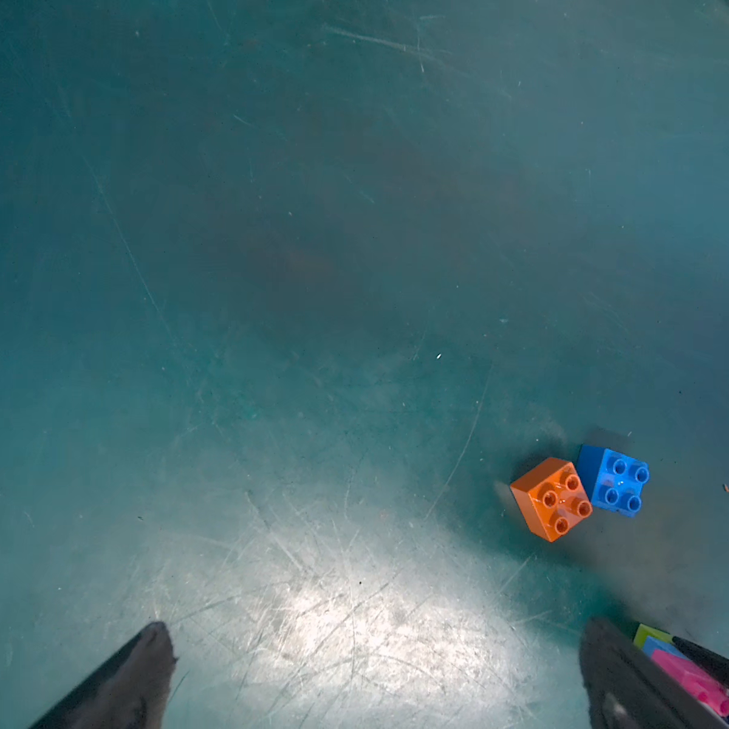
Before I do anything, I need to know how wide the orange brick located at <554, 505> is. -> 4 centimeters
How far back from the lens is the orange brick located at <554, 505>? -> 22 centimeters
